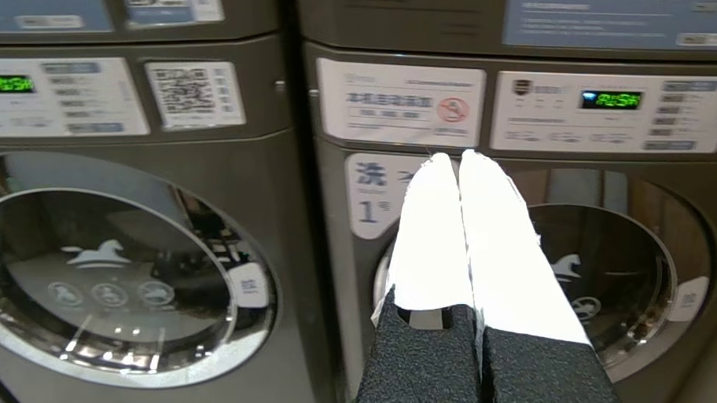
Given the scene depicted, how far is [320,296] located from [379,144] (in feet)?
1.251

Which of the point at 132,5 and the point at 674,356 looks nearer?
the point at 132,5

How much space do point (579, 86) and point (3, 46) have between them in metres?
0.648

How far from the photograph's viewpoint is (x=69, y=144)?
69.3 cm

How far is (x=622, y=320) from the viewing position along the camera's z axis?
2.731 ft

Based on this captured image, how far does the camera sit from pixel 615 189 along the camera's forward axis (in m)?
0.644

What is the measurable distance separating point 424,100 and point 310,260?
377 millimetres

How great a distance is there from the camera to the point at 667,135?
579 millimetres

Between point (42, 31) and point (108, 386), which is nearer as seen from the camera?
point (42, 31)

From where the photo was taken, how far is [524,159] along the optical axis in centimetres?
62.4

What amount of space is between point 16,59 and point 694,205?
0.863 metres

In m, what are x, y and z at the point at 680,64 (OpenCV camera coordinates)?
(0.352, -0.151, 0.520)

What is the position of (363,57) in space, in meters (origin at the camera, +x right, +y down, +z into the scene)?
(0.007, -0.161, 0.572)

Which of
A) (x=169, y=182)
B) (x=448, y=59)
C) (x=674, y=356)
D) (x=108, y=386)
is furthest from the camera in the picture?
(x=108, y=386)

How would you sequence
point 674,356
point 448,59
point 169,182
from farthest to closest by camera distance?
point 674,356, point 169,182, point 448,59

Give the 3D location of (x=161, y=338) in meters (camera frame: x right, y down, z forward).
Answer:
(-0.352, 0.246, 0.972)

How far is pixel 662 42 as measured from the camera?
1.664ft

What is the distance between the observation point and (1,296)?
0.916m

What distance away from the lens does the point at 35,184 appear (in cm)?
75.3

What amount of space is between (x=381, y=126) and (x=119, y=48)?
31.0cm

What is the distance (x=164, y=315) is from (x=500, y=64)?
711mm

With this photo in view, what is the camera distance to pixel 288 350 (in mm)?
983
